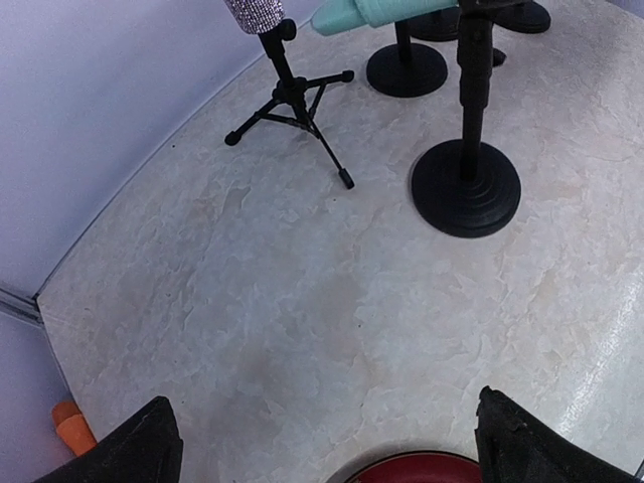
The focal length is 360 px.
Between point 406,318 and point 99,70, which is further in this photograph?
point 99,70

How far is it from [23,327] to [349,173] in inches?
21.32

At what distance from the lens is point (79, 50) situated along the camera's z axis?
1.110 feet

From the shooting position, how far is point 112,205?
466 millimetres

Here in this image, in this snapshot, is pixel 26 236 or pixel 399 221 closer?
pixel 399 221

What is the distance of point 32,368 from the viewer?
14.21 inches

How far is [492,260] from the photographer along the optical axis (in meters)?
0.300

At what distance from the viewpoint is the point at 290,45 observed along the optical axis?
53.0 cm

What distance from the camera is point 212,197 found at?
0.416m

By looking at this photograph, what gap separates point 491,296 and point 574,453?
0.820ft

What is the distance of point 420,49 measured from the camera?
0.427m

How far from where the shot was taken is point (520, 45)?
416 millimetres

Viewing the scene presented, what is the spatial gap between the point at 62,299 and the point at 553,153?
66.3cm

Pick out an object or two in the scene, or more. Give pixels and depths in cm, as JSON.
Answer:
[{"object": "red dish", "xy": [412, 468], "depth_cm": 22.9}]

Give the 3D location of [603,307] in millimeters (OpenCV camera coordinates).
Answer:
(255, 59, 250)

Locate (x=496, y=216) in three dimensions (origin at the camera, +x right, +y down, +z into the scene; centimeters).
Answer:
(16.2, -2.4, 30.5)

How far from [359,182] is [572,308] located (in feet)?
0.810

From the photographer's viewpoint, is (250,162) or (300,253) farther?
(250,162)
